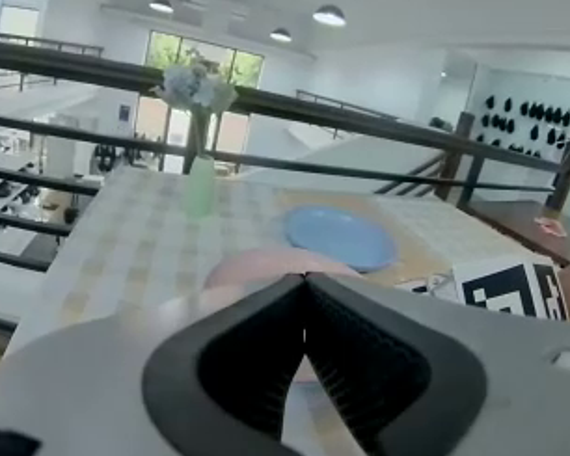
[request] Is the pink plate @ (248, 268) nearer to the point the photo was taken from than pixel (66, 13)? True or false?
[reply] true
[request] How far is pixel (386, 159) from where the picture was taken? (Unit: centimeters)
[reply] 273 cm
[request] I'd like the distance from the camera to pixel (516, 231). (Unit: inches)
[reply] 39 in
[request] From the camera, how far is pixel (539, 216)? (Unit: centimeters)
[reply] 122 cm
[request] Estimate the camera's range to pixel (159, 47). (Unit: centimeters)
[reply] 482 cm
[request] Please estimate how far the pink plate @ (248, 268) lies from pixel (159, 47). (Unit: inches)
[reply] 248 in
